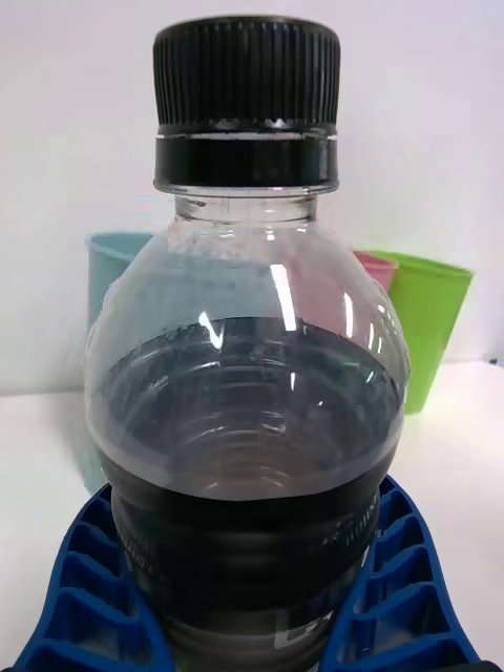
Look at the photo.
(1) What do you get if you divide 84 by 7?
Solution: 12
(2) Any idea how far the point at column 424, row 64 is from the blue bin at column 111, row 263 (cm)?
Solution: 58.0
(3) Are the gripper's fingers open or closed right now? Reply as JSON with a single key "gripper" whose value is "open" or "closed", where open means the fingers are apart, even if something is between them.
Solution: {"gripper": "open"}
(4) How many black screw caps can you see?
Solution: There is one black screw cap.
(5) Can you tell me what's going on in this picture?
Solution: A clear plastic bottle partly filled with dark liquid stands between two blue ribbed gripper fingers. Behind it are light blue, pink and green containers on a white surface, against a pale wall.
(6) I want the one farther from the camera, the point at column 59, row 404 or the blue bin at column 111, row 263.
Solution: point at column 59, row 404
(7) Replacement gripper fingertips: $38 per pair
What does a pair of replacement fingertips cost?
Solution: $38 per pair
